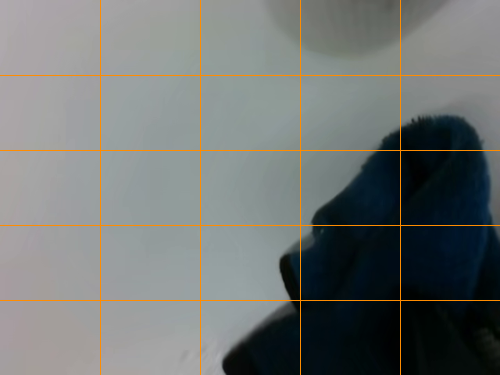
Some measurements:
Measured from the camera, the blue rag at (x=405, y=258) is eleven centimetres away.
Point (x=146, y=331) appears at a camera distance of fifteen centimetres.
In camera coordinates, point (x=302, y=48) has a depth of fifteen centimetres.
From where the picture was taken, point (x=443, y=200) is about twelve centimetres away.
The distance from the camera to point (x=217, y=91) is fifteen centimetres.
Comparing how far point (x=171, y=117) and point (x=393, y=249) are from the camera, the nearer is point (x=393, y=249).
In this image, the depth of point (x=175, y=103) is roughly fifteen centimetres.
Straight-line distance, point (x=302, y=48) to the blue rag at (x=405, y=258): seven centimetres.
